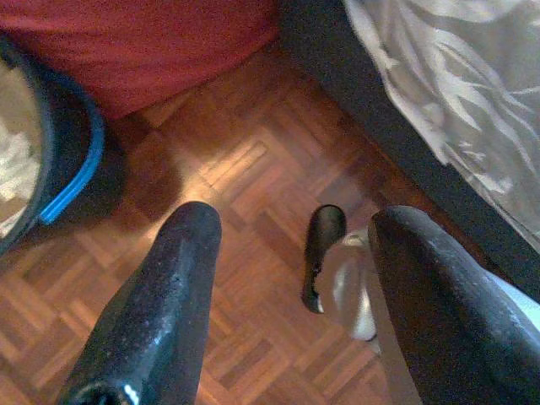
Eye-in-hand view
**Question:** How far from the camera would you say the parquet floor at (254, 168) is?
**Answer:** 632 mm

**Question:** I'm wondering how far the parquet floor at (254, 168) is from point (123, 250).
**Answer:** 283 mm

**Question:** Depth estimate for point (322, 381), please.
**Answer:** 636 mm

